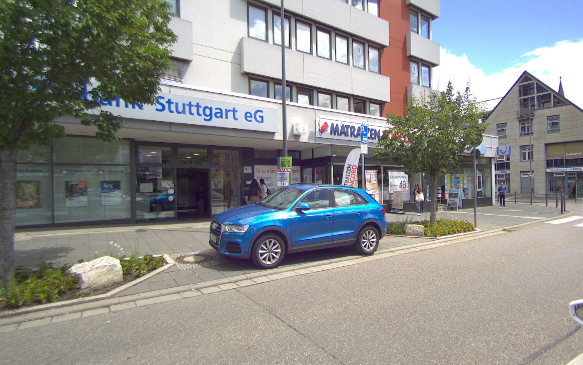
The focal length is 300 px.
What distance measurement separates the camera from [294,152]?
648 inches

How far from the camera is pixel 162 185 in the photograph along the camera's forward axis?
12.3 meters

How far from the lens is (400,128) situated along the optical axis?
10.8 m

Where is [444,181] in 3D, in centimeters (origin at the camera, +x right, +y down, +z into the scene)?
(1031, -23, 2039)

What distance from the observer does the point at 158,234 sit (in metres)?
8.24

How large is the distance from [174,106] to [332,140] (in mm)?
6898

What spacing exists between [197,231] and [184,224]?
1.40 metres

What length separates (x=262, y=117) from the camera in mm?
11426

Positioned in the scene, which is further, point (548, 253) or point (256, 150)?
point (256, 150)

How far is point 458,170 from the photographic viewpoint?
24.0 metres

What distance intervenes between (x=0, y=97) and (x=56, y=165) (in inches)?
263

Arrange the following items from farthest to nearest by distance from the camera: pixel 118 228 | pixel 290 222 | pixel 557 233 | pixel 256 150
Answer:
pixel 256 150 > pixel 557 233 > pixel 118 228 > pixel 290 222

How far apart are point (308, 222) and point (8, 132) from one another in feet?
16.5

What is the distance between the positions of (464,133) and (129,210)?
12485mm

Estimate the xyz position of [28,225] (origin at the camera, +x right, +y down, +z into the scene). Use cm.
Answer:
(-820, 120, 926)

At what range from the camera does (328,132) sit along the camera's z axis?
13.5 m

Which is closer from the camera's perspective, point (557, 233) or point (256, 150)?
point (557, 233)

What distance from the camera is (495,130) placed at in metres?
43.7

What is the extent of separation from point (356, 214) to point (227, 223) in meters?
2.94

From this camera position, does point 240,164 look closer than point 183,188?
Yes

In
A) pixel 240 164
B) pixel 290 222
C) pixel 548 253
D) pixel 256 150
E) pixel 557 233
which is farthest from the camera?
pixel 256 150

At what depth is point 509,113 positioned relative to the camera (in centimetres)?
4173

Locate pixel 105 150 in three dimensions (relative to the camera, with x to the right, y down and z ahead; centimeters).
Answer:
(-682, -120, 1083)
